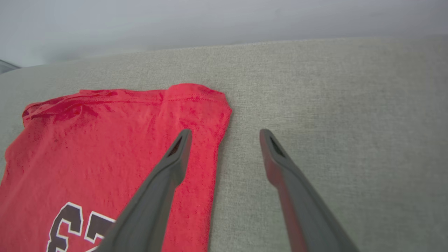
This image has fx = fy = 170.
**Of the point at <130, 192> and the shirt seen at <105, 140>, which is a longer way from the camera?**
The shirt seen at <105, 140>

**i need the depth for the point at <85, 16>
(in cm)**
37.1 cm

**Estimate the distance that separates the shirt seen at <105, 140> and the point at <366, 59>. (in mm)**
320 mm

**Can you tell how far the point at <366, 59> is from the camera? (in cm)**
18.0 cm

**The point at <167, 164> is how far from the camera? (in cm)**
8.0 cm

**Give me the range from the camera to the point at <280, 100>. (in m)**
0.181 m

